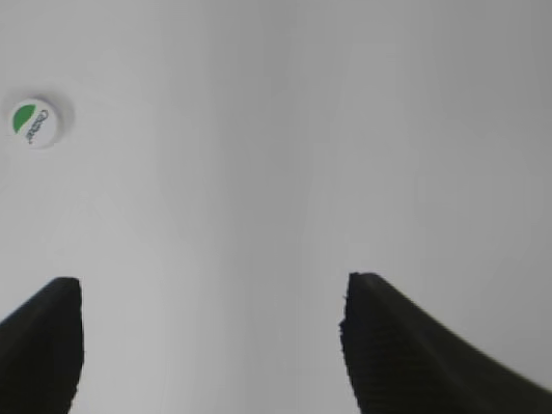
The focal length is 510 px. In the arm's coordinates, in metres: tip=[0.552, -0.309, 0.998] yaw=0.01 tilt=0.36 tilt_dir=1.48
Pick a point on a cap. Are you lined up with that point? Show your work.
Cap: at (36, 122)
Where the gripper would land: (199, 226)
Offset right in the picture ≈ -0.098 m
Offset up in the picture ≈ 0.065 m
Picture right, in the arm's axes = (cos(yaw), sin(yaw)) = (cos(0.01), sin(0.01)) = (1.000, 0.010)
Picture up, in the arm's axes = (-sin(yaw), cos(yaw)) = (-0.010, 1.000)
Move = offset right * picture right + offset up * picture up = -0.098 * (1.000, 0.010) + 0.065 * (-0.010, 1.000) = (-0.099, 0.064) m
Target = tip + move = (0.552, -0.309) + (-0.099, 0.064) = (0.453, -0.245) m
Distance to move = sqrt((-0.099)^2 + 0.064^2) = 0.118 m
Lined up (within 0.02 m)? 0.118 >= 0.02, so no
